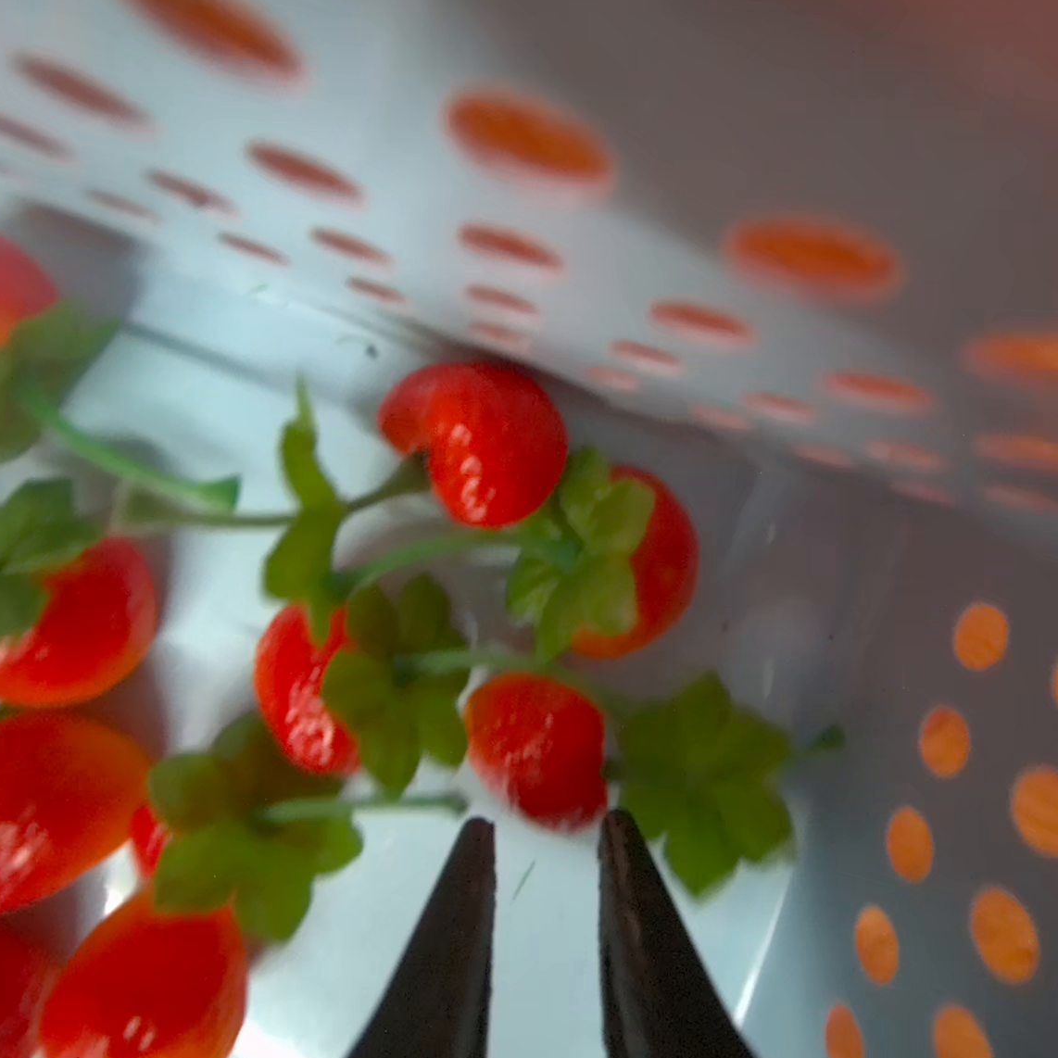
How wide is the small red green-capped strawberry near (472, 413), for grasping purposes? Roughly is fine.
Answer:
3 cm
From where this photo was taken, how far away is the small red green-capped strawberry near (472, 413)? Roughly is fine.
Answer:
9 cm
